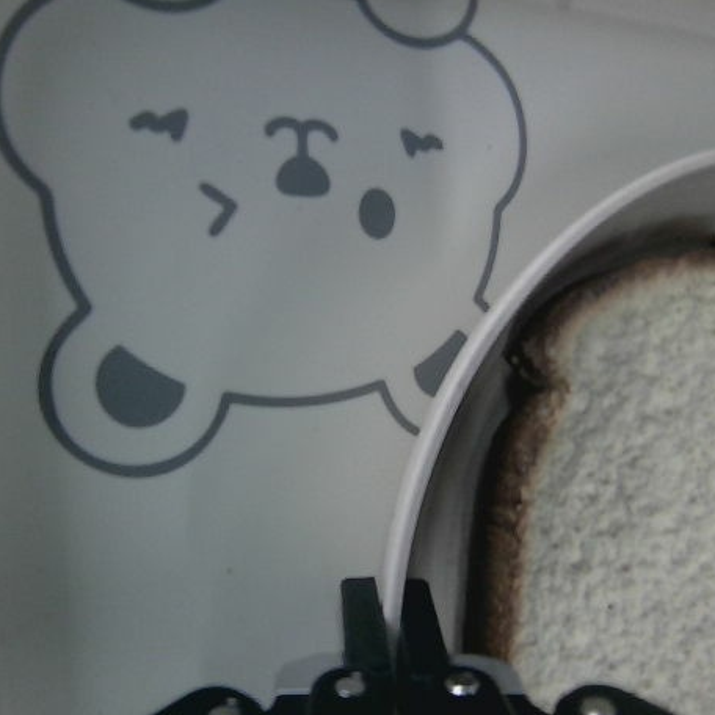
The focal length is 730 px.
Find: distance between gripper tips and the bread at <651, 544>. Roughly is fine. 8 cm
